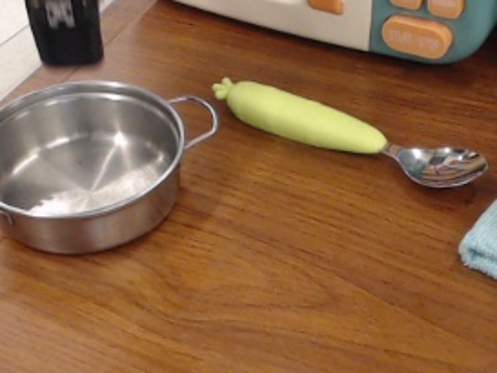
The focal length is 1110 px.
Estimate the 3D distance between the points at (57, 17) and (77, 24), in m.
0.024
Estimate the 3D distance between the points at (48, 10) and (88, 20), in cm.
2.1
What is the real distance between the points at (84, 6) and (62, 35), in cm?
2.4
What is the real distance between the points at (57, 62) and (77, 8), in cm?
3.6
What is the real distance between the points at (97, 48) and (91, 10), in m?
0.022
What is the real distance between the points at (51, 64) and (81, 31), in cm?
2.0
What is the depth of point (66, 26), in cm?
47.7
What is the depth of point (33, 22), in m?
0.463
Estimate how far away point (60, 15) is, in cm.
45.2
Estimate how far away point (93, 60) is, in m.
0.486
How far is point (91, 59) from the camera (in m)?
0.491
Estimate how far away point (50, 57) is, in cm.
48.1
